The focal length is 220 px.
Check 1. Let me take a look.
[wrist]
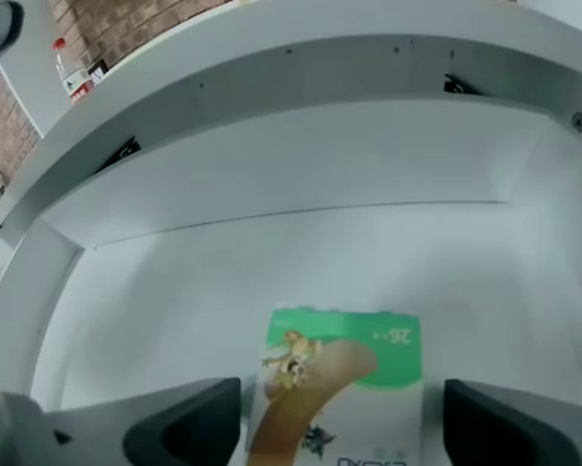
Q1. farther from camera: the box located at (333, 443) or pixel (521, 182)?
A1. pixel (521, 182)

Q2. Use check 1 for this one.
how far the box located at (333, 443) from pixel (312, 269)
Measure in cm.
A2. approx. 9.6 centimetres

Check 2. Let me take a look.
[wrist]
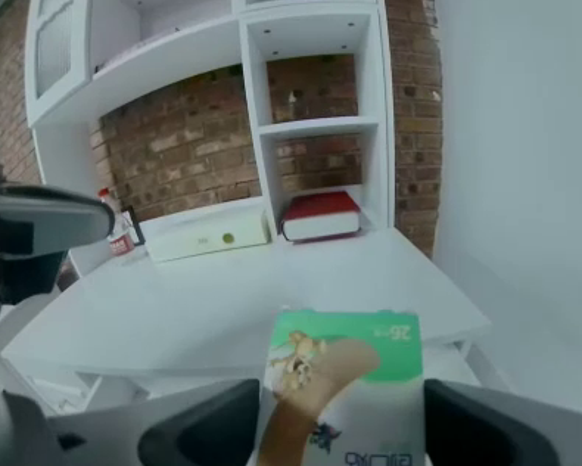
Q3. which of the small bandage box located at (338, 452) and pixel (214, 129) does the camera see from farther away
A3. pixel (214, 129)

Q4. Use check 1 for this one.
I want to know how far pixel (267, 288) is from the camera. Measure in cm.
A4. approx. 13.9 centimetres

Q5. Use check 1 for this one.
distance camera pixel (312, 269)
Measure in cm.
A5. approx. 13.9 centimetres

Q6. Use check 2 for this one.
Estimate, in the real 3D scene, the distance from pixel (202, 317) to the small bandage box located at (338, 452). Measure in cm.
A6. approx. 30.0 centimetres

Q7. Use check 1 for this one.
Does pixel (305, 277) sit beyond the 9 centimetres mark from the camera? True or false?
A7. true

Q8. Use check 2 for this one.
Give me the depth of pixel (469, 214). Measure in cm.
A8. approx. 58.0 centimetres

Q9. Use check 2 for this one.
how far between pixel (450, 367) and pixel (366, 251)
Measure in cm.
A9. approx. 26.0 centimetres

